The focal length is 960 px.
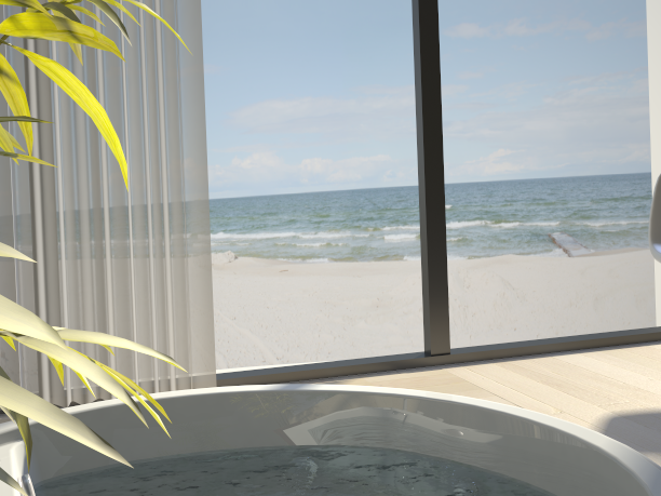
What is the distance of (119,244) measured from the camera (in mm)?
2938

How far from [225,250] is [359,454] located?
11.3 meters

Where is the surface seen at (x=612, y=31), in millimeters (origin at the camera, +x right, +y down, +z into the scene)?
(4098, -3138, 13868)

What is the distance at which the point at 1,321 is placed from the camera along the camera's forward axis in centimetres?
38

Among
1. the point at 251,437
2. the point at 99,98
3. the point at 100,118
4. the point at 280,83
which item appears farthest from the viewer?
the point at 280,83

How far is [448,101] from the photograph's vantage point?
13.9 metres

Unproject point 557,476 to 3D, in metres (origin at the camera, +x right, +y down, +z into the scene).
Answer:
(0.49, 0.49, 2.13)

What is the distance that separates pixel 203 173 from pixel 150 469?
987 mm

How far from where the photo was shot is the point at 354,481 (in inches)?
88.4

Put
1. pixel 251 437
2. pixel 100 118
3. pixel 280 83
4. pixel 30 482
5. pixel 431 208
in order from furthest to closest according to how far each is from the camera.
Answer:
pixel 280 83 → pixel 431 208 → pixel 251 437 → pixel 30 482 → pixel 100 118

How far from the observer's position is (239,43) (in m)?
13.4

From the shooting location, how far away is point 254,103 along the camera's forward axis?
13533 mm

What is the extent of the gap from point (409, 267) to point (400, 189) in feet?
3.76

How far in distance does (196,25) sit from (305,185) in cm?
1086

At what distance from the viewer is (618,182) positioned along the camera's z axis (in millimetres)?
14094

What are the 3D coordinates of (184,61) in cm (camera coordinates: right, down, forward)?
(-46, -59, 297)

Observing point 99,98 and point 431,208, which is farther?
point 431,208

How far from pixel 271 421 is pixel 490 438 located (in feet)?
1.88

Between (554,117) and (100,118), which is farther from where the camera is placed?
(554,117)

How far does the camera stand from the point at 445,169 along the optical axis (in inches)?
552

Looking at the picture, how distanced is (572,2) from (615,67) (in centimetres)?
112

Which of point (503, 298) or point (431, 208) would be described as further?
point (503, 298)

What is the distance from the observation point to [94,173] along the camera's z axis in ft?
9.53
